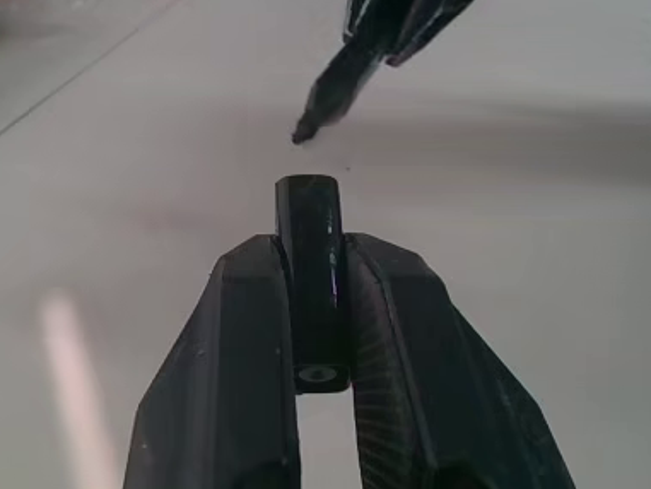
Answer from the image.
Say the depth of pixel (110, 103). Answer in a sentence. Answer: Relative to the camera, pixel (110, 103) sits at a depth of 36.6 centimeters.
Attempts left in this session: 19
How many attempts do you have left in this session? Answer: I have 19 attempts left in this session.
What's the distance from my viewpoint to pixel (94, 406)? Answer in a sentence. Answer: From the look of it, pixel (94, 406) is 20.4 centimeters from the camera.
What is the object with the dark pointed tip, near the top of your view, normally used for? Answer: It looks like a marker or pen, which is normally used for writing or drawing.
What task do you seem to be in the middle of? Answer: Capping or uncapping a pen or marker
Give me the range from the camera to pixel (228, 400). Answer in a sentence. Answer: From the viewpoint of this photo, pixel (228, 400) is 6.4 centimeters away.
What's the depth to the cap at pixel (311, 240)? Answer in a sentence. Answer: In this image, the depth of the cap at pixel (311, 240) is roughly 9.5 centimeters.
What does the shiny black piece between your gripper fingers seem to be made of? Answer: Hard plastic
